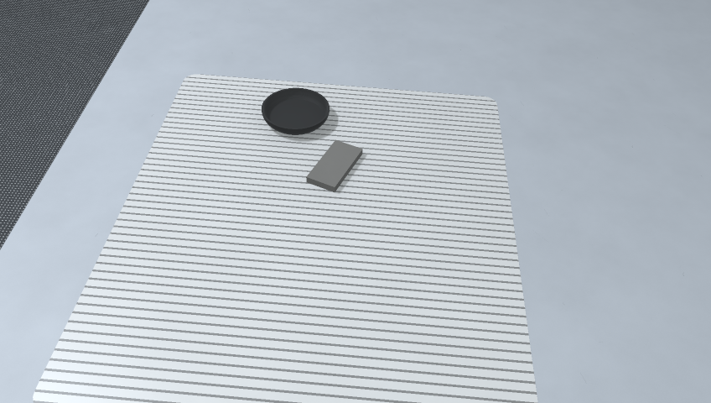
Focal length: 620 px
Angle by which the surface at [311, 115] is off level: 0 degrees
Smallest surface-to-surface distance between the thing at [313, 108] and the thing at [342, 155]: 0.9 in
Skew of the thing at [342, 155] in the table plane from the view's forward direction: 23 degrees
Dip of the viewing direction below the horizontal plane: 45 degrees
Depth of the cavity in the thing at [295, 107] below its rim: 0.4 in
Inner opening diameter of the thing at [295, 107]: 2.6 in
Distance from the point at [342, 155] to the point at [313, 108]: 3.3 in
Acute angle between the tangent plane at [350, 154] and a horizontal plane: 0 degrees
